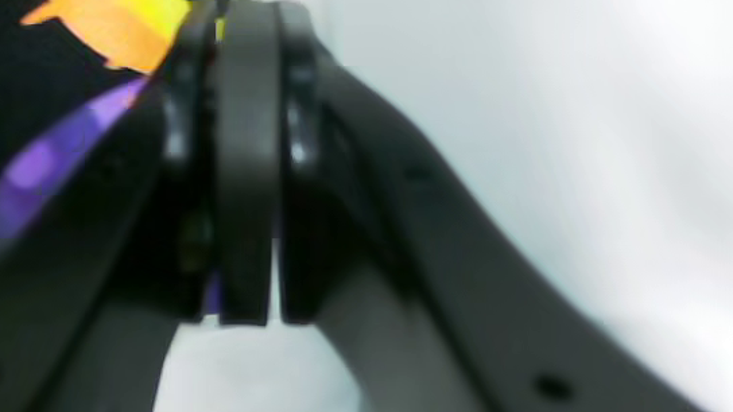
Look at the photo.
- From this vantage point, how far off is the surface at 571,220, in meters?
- Close to 0.192 meters.
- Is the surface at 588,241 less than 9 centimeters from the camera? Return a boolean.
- False
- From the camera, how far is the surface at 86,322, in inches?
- Looks like 2.5 inches.
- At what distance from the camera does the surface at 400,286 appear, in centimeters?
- The surface at 400,286 sits about 7.5 centimeters away.
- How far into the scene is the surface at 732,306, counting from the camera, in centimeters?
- The surface at 732,306 sits about 18.3 centimeters away.
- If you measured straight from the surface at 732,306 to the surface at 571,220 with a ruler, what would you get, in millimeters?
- The distance is about 38 millimeters.
